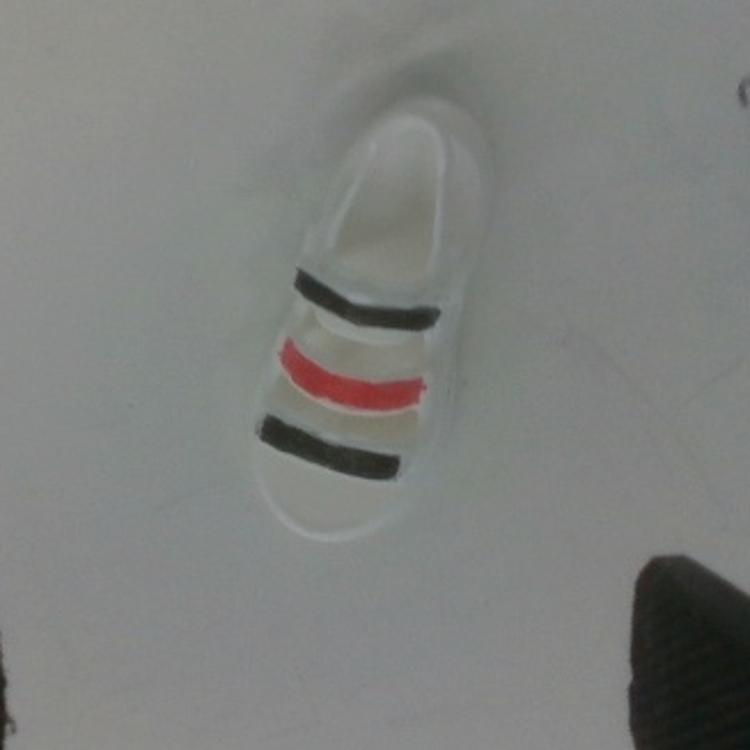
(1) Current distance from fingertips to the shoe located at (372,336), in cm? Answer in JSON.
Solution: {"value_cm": 15.0}
